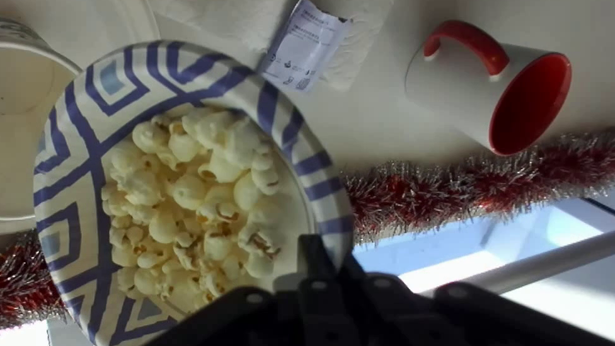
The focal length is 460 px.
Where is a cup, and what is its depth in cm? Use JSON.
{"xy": [493, 86], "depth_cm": 36.7}
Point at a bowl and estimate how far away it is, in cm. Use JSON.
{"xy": [160, 76], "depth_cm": 16.4}
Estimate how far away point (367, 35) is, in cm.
40.6
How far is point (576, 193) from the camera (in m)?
0.618
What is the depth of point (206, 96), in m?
0.166
